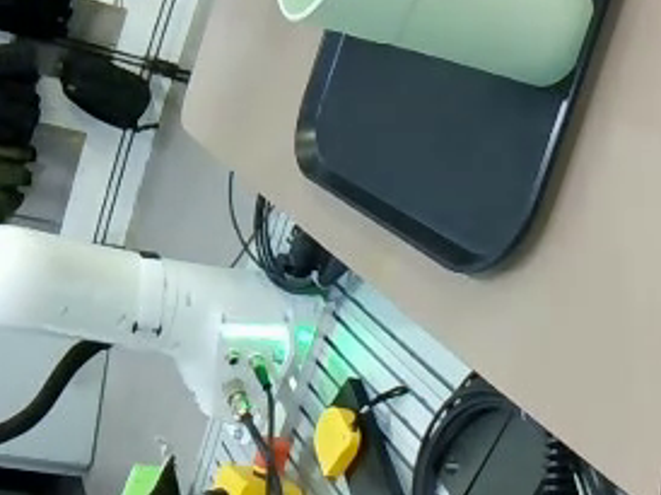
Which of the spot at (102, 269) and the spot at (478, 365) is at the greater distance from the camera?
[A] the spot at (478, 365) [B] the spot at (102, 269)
[B] the spot at (102, 269)

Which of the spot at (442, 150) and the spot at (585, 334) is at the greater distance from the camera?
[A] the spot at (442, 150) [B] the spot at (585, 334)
[A] the spot at (442, 150)

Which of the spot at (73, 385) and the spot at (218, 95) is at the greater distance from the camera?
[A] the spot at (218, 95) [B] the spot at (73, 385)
[B] the spot at (73, 385)

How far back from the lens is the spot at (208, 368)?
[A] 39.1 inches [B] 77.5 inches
[A] 39.1 inches

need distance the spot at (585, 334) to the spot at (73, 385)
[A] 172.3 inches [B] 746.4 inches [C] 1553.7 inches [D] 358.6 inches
[A] 172.3 inches

